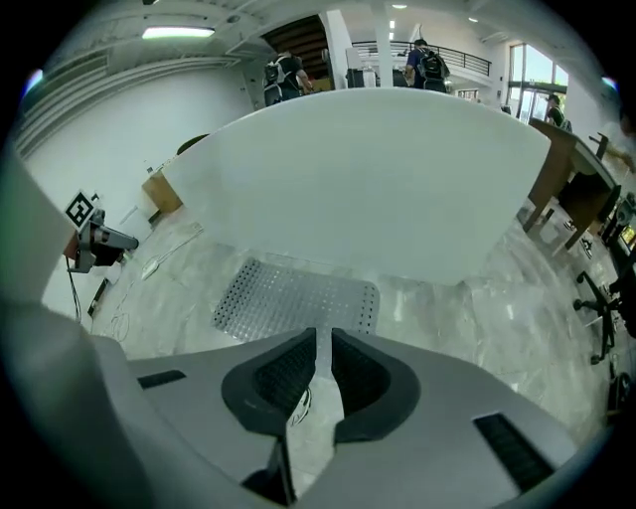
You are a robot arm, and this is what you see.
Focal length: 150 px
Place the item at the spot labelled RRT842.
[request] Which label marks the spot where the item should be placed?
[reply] RRT842
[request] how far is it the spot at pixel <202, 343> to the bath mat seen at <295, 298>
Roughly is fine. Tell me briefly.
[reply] roughly 479 mm
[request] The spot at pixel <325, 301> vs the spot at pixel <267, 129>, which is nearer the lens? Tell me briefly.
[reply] The spot at pixel <267, 129>, by the look of it.
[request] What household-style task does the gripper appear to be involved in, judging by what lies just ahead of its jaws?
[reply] Possibly handling a mat
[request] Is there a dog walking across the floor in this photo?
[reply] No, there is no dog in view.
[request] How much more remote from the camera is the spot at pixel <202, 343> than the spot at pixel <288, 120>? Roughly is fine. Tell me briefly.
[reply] 223 mm more distance.
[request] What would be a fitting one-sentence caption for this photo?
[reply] A gripper faces a large white curved surface in a bright indoor space with people in the background.
